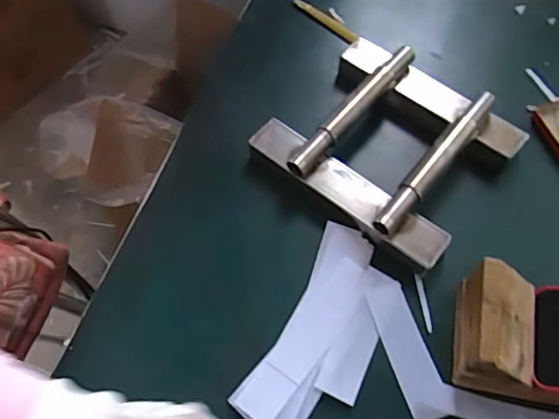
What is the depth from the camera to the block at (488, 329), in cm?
39.7
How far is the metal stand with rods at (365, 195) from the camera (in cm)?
49.5
